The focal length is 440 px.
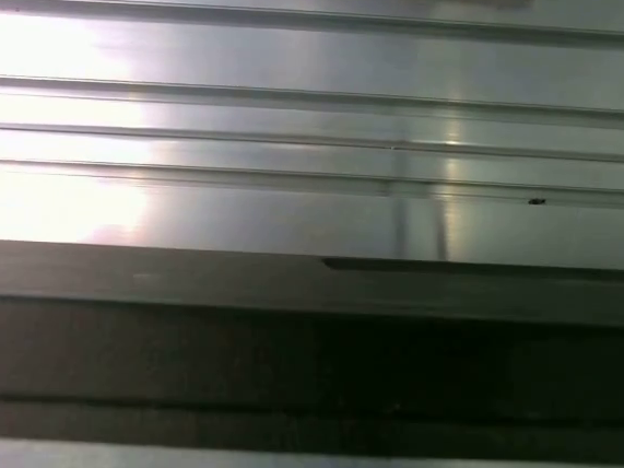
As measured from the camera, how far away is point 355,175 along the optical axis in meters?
0.218

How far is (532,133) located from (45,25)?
9.81 inches

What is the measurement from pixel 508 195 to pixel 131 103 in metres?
0.196

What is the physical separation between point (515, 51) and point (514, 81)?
1.5cm

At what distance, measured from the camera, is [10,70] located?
0.206 m

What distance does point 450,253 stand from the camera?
0.220 meters

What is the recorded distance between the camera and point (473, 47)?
0.711 ft

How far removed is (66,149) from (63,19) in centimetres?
6.3

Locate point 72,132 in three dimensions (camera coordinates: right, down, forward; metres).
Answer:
(-0.119, -0.050, 0.211)

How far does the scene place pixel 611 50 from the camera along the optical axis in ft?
0.727

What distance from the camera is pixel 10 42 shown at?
0.205 m

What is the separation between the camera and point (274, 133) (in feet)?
0.709

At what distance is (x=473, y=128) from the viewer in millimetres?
221

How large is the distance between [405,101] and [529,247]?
0.097 metres

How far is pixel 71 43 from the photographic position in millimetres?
207

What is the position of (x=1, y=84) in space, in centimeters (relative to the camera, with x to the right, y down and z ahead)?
(-15.3, -7.4, 20.7)

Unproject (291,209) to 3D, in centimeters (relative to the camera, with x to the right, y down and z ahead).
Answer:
(-1.0, -1.2, 21.7)

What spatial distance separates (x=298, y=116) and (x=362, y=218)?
0.197 ft
